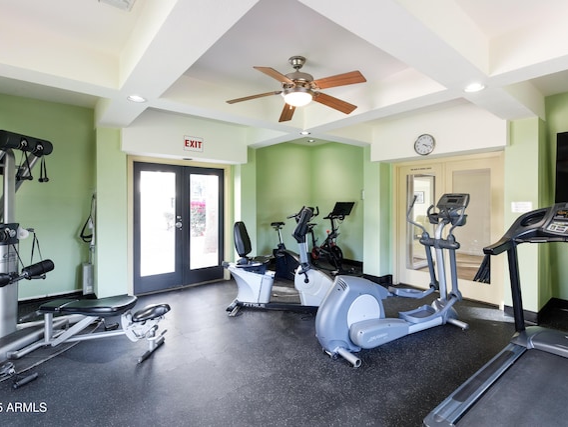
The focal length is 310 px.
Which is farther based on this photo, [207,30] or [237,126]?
[237,126]

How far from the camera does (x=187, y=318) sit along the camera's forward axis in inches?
150

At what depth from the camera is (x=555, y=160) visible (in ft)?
11.8

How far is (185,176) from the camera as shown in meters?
5.08

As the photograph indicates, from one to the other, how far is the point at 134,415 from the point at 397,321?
7.63 ft

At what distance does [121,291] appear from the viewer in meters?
4.38

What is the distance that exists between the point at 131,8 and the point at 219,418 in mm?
2837

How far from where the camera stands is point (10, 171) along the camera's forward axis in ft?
8.95

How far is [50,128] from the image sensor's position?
4282mm

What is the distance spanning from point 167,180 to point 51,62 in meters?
2.55

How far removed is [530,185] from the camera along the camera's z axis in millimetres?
3498

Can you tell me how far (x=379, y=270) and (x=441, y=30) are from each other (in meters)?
3.94

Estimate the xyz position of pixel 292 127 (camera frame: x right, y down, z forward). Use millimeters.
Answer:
(125, -1146, 4092)

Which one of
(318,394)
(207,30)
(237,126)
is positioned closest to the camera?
(207,30)

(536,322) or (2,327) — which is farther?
(536,322)

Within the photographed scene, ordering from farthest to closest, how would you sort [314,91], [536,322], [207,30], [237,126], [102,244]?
[237,126]
[102,244]
[536,322]
[314,91]
[207,30]

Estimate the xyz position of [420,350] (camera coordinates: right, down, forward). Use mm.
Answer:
(1322, 1319, 2916)

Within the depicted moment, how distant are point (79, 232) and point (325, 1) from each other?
15.0ft

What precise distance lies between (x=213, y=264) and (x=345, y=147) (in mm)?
3649

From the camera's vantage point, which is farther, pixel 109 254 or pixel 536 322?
pixel 109 254

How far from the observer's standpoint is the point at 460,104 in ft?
12.9

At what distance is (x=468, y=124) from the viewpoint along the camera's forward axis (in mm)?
3915

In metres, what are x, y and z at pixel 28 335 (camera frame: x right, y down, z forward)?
(-2.29, 1.09, 2.84)
